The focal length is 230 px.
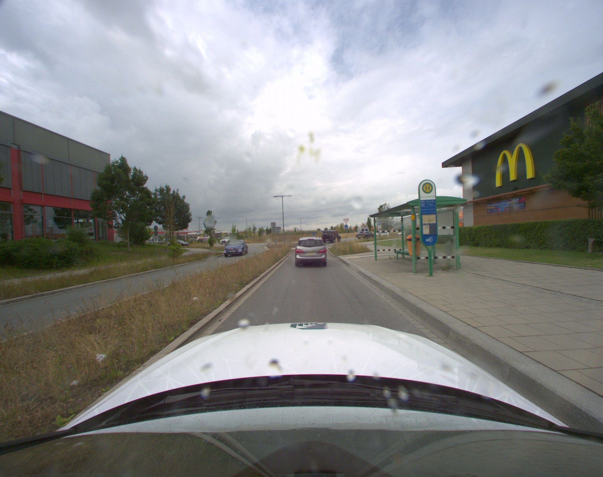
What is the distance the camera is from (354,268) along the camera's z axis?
33.5 feet

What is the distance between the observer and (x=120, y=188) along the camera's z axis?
20.5m

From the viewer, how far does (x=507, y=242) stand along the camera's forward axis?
511 inches

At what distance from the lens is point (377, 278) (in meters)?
7.24

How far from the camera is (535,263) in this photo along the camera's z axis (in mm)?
7792

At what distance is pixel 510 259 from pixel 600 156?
4.24 m

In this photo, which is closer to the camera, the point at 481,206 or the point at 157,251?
the point at 481,206

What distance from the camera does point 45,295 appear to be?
7735mm

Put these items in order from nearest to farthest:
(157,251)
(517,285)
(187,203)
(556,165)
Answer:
(517,285), (556,165), (157,251), (187,203)

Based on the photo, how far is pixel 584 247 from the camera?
365 inches

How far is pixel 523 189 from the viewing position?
57.0ft

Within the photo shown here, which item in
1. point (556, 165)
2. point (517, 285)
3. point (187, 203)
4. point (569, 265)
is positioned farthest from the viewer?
point (187, 203)

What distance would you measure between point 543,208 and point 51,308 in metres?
27.0

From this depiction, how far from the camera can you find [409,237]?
7.92 meters

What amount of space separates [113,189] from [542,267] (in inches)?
1117

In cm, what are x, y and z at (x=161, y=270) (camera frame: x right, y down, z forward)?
(-884, 201, 1382)

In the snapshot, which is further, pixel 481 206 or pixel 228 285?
pixel 481 206

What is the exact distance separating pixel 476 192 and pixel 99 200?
122ft

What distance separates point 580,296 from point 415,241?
3998mm

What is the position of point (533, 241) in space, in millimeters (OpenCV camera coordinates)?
(11625, 204, 11520)

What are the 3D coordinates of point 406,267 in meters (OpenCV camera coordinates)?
(3.95, 1.18, 8.83)

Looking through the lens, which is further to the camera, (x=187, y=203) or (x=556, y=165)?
(x=187, y=203)

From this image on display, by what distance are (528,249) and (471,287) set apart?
9540mm
